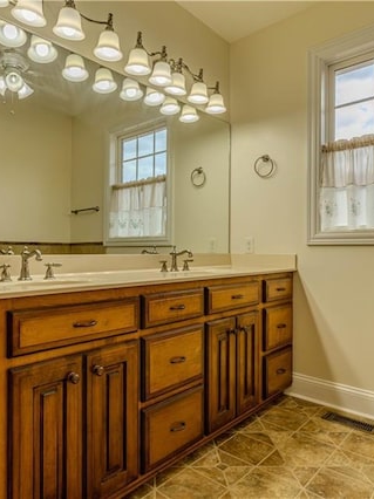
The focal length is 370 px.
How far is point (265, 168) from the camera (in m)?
2.738
